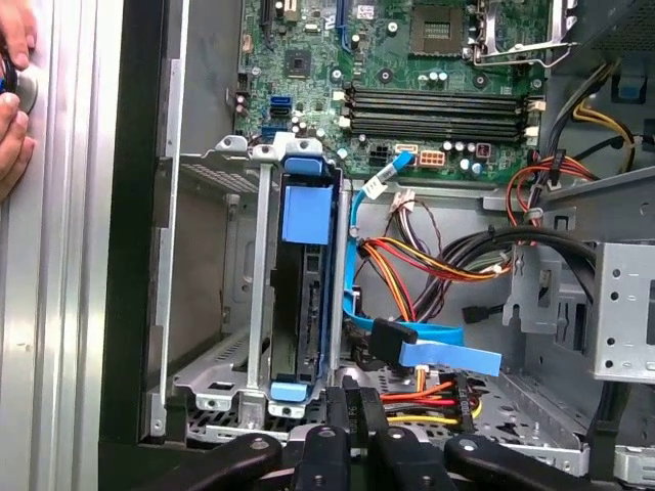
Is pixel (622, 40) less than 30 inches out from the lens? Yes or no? yes
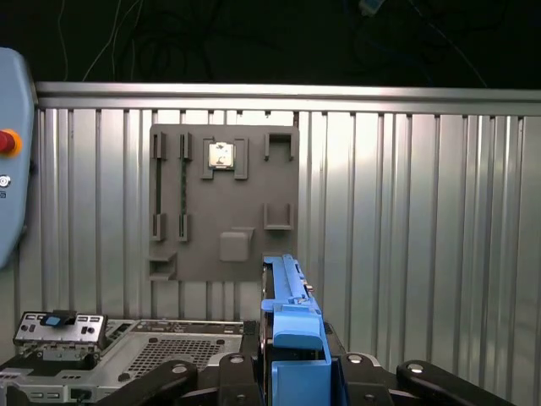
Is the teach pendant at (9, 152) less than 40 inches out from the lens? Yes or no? yes
